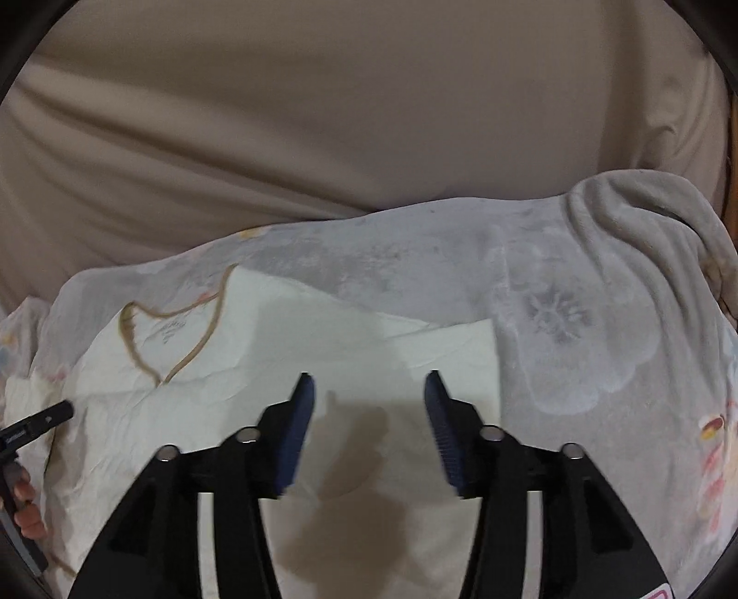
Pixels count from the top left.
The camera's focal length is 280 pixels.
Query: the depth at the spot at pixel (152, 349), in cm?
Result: 23.4 cm.
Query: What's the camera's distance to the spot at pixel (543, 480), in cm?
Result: Looks like 6.4 cm.
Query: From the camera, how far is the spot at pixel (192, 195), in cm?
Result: 27.9 cm.
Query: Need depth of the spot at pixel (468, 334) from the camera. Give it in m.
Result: Maybe 0.191 m.
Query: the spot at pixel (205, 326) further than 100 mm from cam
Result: Yes
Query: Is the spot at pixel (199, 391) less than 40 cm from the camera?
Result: Yes
